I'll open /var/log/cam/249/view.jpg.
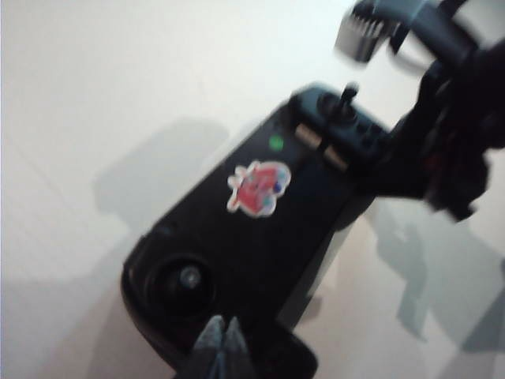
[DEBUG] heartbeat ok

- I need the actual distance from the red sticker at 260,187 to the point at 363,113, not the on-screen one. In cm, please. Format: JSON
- {"answer_cm": 11}
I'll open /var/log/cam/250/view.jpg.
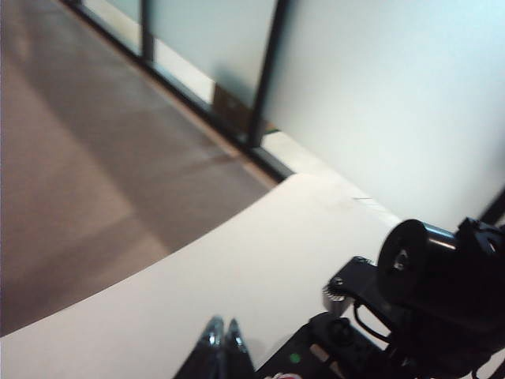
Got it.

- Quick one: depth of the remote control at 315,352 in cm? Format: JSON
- {"answer_cm": 37}
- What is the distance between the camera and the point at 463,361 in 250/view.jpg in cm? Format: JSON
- {"answer_cm": 29}
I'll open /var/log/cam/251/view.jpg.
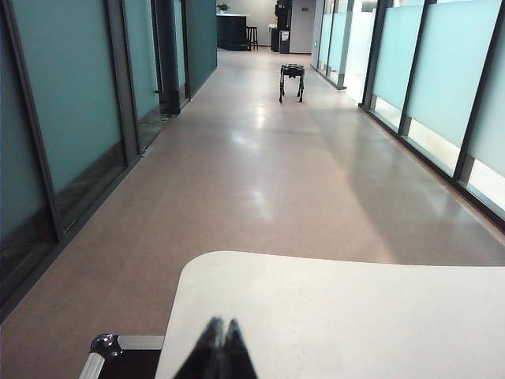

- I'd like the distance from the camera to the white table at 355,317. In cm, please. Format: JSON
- {"answer_cm": 34}
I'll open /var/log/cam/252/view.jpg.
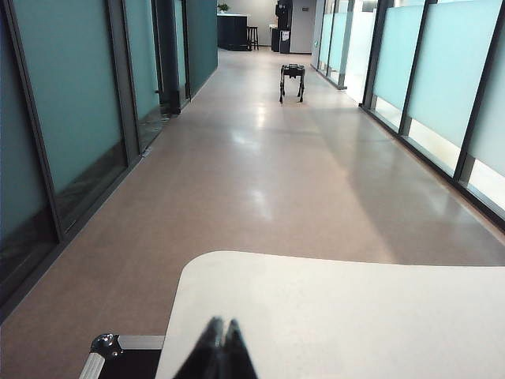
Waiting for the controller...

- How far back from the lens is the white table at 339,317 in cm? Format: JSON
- {"answer_cm": 34}
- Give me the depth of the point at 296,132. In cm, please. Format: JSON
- {"answer_cm": 377}
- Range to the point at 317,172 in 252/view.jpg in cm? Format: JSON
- {"answer_cm": 278}
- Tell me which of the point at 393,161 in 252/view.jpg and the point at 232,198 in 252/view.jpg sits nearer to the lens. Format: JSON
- {"answer": "point at 232,198 in 252/view.jpg"}
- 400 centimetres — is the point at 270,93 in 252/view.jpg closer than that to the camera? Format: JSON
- {"answer": false}
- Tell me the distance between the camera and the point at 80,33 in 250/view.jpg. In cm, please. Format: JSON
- {"answer_cm": 279}
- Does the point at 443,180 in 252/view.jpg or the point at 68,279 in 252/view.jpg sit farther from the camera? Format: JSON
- {"answer": "point at 443,180 in 252/view.jpg"}
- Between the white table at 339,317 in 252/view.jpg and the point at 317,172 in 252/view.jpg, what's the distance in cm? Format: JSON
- {"answer_cm": 248}
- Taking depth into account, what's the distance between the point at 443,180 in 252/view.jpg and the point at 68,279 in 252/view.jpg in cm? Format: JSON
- {"answer_cm": 254}
